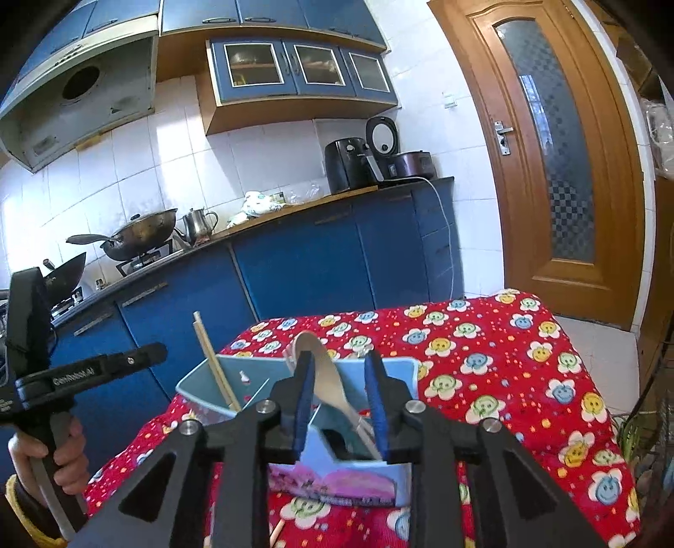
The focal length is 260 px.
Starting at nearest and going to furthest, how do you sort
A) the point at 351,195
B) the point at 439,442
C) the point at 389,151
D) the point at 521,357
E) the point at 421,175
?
the point at 439,442 < the point at 521,357 < the point at 351,195 < the point at 421,175 < the point at 389,151

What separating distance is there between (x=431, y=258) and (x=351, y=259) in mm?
539

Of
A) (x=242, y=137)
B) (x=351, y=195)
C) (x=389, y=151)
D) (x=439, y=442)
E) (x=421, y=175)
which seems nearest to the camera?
(x=439, y=442)

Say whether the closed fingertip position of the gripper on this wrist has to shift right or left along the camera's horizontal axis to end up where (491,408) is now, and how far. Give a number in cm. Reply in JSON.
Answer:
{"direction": "right", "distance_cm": 14.5}

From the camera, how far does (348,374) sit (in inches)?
7.07

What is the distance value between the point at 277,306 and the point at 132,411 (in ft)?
1.99

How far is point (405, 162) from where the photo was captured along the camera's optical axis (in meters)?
1.22

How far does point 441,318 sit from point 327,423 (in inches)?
10.67

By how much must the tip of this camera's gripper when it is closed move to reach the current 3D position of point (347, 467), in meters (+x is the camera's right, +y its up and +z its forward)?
(0.005, -0.069, 0.002)

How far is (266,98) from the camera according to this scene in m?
0.83

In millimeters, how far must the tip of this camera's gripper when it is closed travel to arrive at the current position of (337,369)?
55

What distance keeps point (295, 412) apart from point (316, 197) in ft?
3.75

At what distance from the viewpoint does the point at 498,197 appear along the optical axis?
1.09 metres

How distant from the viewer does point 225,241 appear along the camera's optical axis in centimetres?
67.8

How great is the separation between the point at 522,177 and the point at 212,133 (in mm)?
1536

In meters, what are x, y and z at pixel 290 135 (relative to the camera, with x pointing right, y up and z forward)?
(-0.265, 0.866, 1.221)

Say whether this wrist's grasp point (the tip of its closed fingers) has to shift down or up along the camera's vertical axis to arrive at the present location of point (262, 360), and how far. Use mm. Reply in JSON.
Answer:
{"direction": "down", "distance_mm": 20}

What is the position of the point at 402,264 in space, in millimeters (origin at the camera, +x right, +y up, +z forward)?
(287, 129, 1131)

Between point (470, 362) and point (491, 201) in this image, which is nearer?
point (470, 362)

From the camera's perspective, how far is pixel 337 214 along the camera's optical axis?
0.89m

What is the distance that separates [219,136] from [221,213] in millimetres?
409

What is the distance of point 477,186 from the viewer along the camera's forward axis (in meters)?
1.18

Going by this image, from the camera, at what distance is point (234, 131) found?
1.05 metres

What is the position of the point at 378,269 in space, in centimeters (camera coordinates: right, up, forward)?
(16.7, 9.6, 104.9)

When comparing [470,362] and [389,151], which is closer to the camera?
[470,362]

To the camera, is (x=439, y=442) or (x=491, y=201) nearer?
(x=439, y=442)

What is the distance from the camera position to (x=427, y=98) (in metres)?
1.12
